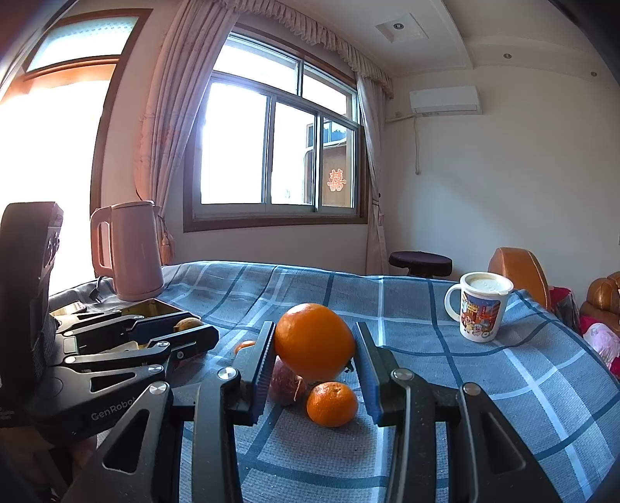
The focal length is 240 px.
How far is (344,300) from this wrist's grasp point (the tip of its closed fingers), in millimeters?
323

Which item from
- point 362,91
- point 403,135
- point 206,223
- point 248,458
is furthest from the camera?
point 403,135

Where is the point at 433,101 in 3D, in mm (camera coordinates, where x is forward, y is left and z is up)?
(1791, -1262, 1728)

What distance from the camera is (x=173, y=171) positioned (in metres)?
0.953

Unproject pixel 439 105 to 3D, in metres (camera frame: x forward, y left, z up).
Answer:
(1.770, -1.301, 1.657)

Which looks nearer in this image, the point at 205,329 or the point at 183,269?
the point at 205,329

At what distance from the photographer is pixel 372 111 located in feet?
6.536

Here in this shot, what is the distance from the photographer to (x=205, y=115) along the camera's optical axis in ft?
3.558

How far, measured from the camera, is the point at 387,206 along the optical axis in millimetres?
2539

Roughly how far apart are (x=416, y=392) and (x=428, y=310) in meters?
0.386

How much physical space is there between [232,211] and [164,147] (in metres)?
0.623

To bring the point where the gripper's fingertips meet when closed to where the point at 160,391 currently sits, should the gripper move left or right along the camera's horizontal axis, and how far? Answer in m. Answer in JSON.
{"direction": "left", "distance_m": 0.053}

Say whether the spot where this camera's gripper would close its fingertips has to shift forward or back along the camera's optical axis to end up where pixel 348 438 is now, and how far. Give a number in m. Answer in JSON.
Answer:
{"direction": "forward", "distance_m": 0.038}

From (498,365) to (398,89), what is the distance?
3.025 m

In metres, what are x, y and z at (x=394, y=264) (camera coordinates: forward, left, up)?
(2.031, -0.729, 0.020)

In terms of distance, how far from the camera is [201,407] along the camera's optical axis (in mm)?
57

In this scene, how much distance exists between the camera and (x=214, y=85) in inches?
44.15

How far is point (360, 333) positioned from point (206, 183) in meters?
1.464

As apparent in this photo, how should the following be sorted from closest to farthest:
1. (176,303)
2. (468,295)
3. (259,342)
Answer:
(259,342)
(468,295)
(176,303)

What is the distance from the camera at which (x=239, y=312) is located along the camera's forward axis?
41.9 centimetres

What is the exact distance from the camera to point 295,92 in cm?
157.8

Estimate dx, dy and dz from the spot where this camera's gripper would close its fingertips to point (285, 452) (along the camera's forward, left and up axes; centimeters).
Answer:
(2.2, 2.4, -11.7)

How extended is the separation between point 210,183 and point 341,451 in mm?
1489

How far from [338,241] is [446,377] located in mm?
1942

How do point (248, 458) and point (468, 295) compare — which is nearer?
point (248, 458)

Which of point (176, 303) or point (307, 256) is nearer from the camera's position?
point (176, 303)

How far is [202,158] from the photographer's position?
122.5 centimetres
